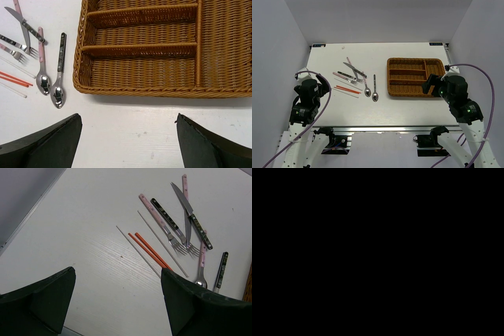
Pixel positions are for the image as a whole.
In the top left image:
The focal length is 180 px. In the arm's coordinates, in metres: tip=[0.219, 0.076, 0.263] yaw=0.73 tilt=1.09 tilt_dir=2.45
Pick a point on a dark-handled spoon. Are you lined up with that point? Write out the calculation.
Dark-handled spoon: at (59, 72)
Where the gripper would land if lowered straight down: (164, 126)
Offset right in the image ≈ -0.281 m
Offset up in the image ≈ 0.144 m
Image right, in the arm's axes = (cos(yaw), sin(yaw)) = (cos(0.73), sin(0.73)) = (0.745, 0.667)
Image up, in the arm's axes = (-sin(yaw), cos(yaw)) = (-0.667, 0.745)
Move = offset right × image right + offset up × image up = -0.281 × (0.745, 0.667) + 0.144 × (-0.667, 0.745) = (-0.305, -0.080) m
Target = tip + move = (0.219, 0.076) + (-0.305, -0.080) = (-0.086, -0.004) m
Distance to move = √((-0.305)² + (-0.080)²) = 0.315 m
Lined up (within 0.02 m)? 0.315 ≥ 0.02, so no
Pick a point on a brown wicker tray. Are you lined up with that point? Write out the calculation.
Brown wicker tray: at (173, 92)
Where the gripper would land if lowered straight down: (164, 126)
Offset right in the image ≈ 0.024 m
Offset up in the image ≈ 0.060 m
Image right, in the arm's axes = (cos(yaw), sin(yaw)) = (cos(0.73), sin(0.73)) = (0.745, 0.667)
Image up, in the arm's axes = (-sin(yaw), cos(yaw)) = (-0.667, 0.745)
Move = offset right × image right + offset up × image up = 0.024 × (0.745, 0.667) + 0.060 × (-0.667, 0.745) = (-0.022, 0.061) m
Target = tip + move = (0.219, 0.076) + (-0.022, 0.061) = (0.197, 0.137) m
Distance to move = √((-0.022)² + 0.061²) = 0.065 m
Lined up (within 0.02 m)? 0.065 ≥ 0.02, so no
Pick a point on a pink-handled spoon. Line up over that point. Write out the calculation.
Pink-handled spoon: at (42, 68)
Where the gripper would land if lowered straight down: (164, 126)
Offset right in the image ≈ -0.341 m
Offset up in the image ≈ 0.160 m
Image right, in the arm's axes = (cos(yaw), sin(yaw)) = (cos(0.73), sin(0.73)) = (0.745, 0.667)
Image up, in the arm's axes = (-sin(yaw), cos(yaw)) = (-0.667, 0.745)
Move = offset right × image right + offset up × image up = -0.341 × (0.745, 0.667) + 0.160 × (-0.667, 0.745) = (-0.361, -0.108) m
Target = tip + move = (0.219, 0.076) + (-0.361, -0.108) = (-0.142, -0.032) m
Distance to move = √((-0.361)² + (-0.108)²) = 0.377 m
Lined up before moving (within 0.02 m)? 0.377 ≥ 0.02, so no
